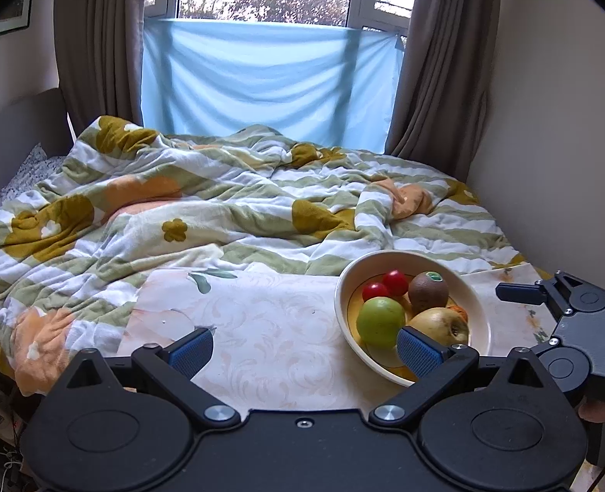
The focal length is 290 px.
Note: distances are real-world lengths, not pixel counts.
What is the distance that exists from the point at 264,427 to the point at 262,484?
0.056 ft

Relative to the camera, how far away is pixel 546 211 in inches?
29.54

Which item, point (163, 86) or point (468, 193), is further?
point (163, 86)

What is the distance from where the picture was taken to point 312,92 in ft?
4.14

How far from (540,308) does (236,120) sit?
1.41 m

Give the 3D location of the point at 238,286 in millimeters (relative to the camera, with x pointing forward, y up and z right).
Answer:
(331, -47, -75)

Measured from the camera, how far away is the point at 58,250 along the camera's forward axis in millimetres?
561

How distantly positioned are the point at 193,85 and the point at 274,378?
1.40 metres

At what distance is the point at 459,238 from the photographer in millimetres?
784

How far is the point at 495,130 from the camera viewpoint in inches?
39.54

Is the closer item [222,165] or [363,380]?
[363,380]

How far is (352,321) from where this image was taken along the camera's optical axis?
0.30 m

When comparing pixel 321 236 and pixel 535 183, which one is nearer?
pixel 321 236

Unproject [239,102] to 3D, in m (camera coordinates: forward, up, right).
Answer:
(1.266, 0.704, -0.306)

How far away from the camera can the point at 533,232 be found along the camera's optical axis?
0.82 m

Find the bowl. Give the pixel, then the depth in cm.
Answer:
(474, 299), 30.9 cm

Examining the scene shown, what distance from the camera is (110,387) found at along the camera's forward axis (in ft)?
0.20

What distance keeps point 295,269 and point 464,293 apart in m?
0.36

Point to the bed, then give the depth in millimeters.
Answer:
(235, 210), 693 millimeters
